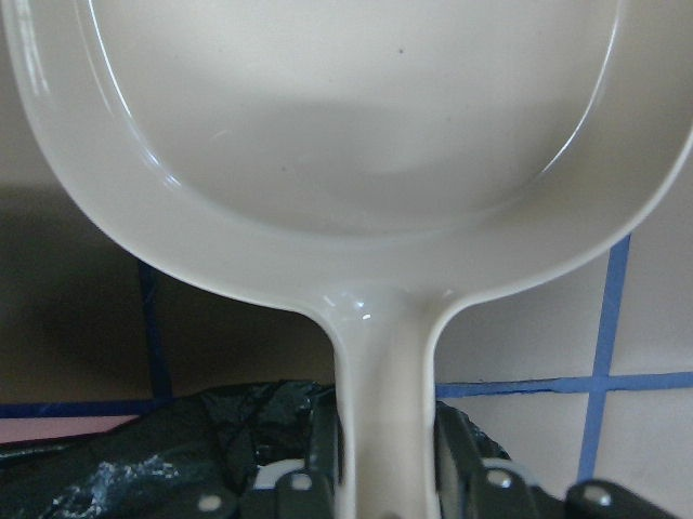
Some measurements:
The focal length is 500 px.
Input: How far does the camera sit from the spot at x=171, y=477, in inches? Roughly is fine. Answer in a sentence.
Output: The spot at x=171, y=477 sits 7 inches from the camera.
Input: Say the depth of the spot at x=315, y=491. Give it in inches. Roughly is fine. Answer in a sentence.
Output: The spot at x=315, y=491 has a depth from the camera of 4 inches.
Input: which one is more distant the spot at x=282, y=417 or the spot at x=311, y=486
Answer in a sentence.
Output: Of the spot at x=282, y=417 and the spot at x=311, y=486, the more remote from the camera is the spot at x=282, y=417.
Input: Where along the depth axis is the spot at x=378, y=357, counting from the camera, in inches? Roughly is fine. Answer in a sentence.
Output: The camera is separated from the spot at x=378, y=357 by 6 inches.
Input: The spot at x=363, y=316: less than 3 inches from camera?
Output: No
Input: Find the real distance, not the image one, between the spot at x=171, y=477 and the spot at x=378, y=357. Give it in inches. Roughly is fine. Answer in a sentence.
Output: Going straight from the spot at x=171, y=477 to the spot at x=378, y=357 covers 3 inches.
